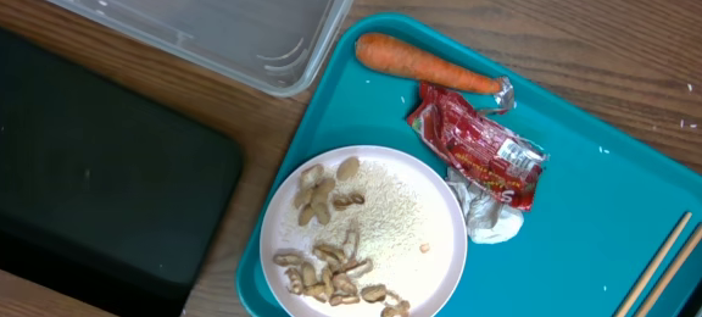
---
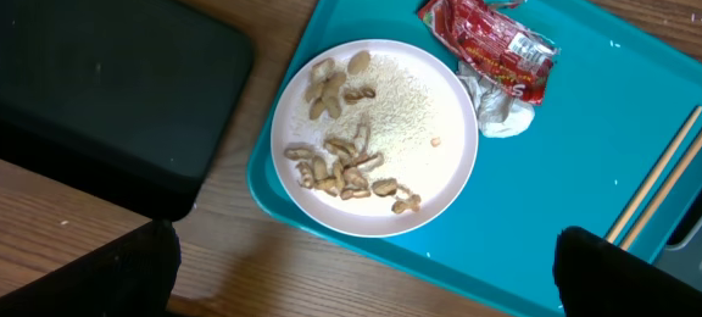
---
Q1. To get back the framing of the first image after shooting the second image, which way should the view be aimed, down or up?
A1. up

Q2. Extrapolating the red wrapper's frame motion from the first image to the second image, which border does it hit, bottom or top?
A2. top

